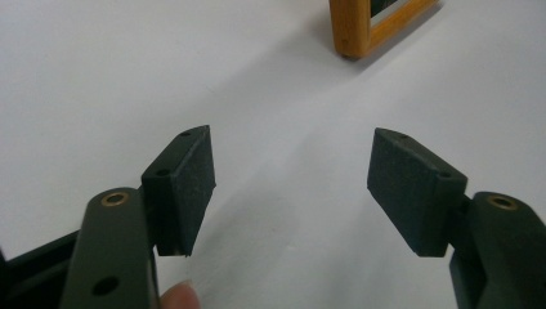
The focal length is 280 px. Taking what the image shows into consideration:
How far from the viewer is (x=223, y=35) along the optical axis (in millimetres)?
190

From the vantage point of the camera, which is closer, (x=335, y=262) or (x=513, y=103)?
(x=335, y=262)

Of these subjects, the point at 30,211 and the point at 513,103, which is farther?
the point at 513,103

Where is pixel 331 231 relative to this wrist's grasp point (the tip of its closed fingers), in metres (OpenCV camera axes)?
(0.022, 0.039, 0.019)

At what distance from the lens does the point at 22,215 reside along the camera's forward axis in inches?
4.75

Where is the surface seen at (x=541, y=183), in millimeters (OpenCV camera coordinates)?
(142, 15, 147)

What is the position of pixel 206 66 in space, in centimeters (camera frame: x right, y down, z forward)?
(-4.1, -5.5, 17.4)

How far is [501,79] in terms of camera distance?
0.185 metres

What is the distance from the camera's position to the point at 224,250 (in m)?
0.120

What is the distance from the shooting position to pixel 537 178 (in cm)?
14.9

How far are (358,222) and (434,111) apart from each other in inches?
3.53

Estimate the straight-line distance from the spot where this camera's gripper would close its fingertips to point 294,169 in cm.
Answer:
3.7

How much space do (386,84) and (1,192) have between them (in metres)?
0.210

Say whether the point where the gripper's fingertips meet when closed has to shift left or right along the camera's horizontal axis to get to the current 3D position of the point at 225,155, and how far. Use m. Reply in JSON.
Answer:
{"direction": "left", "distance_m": 0.029}

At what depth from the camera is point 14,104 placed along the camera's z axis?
0.490 ft

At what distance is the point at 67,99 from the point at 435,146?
0.676 feet

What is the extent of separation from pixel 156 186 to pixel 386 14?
6.98 inches

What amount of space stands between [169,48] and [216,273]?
14.2 centimetres

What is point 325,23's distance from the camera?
0.204 metres

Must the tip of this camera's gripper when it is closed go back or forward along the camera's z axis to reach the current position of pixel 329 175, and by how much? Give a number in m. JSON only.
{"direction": "forward", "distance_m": 0.034}

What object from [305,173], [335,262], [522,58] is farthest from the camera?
[522,58]

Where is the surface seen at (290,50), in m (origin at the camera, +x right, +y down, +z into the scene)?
(0.011, -0.070, 0.187)

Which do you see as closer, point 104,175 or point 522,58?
point 104,175

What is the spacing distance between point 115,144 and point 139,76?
4.8cm

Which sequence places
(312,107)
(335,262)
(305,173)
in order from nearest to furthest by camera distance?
1. (335,262)
2. (305,173)
3. (312,107)

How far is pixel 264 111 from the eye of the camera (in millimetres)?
159

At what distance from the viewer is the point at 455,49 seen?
0.197 metres
